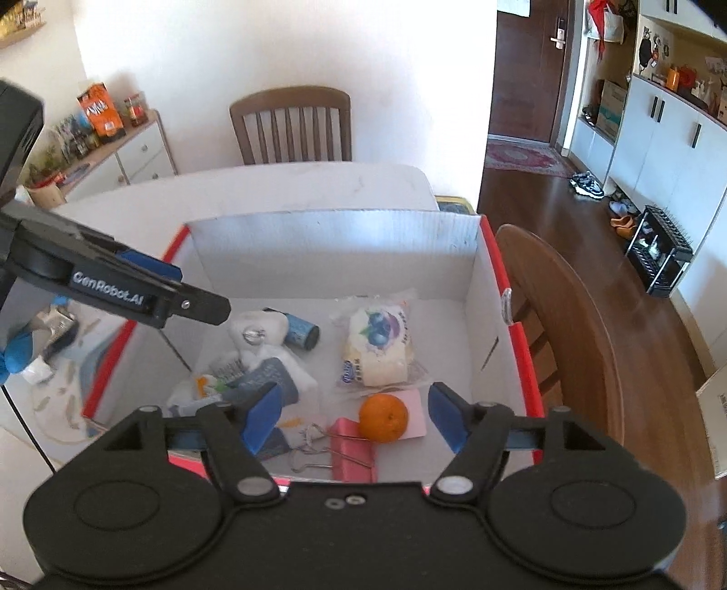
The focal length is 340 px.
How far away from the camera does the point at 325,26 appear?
784 mm

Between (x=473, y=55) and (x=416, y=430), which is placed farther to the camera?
(x=473, y=55)

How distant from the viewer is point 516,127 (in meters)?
2.358

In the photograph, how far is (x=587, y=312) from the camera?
12.04 inches

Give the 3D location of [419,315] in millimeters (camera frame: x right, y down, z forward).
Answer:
(54, 7, 336)

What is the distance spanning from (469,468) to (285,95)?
3.883 ft

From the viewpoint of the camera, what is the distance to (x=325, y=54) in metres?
0.863

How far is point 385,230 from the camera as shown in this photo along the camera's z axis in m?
0.295

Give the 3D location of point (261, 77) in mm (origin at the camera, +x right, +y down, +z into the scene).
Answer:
(-356, -787, 911)

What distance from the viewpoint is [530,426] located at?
0.260ft

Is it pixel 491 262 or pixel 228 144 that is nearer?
pixel 491 262

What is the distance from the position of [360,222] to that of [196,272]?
6.93 inches

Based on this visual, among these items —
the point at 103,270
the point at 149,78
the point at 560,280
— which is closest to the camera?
the point at 103,270

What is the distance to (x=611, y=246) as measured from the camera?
164.7cm

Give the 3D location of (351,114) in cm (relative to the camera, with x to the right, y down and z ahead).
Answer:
(-5.1, -68.0, 103.7)

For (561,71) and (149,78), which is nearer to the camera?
(149,78)

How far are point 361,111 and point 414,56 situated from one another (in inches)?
10.75

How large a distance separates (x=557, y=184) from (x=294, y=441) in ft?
8.463

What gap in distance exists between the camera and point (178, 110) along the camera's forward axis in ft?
3.154

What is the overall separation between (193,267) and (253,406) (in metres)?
0.260

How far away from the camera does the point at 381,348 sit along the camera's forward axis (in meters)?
0.291

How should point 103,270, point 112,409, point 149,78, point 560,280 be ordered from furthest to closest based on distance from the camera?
point 149,78
point 560,280
point 112,409
point 103,270

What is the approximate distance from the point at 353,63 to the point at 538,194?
161.9 cm
